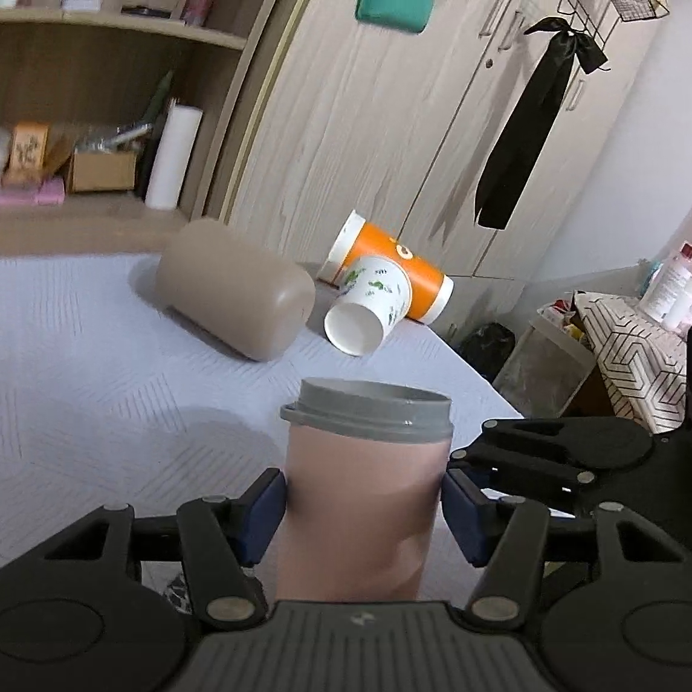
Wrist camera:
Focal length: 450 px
Given the pink cup at pixel [369, 446] and the orange paper cup at pixel [359, 238], the farther one from the lens is the orange paper cup.
The distance from the camera to the white paper cup at pixel [372, 304] is 36.8 centimeters.
The white paper cup at pixel [372, 304] and the orange paper cup at pixel [359, 238] are 11.4 centimeters apart.
Width-wise, the white paper cup at pixel [372, 304] comes in at 5.6 centimeters.
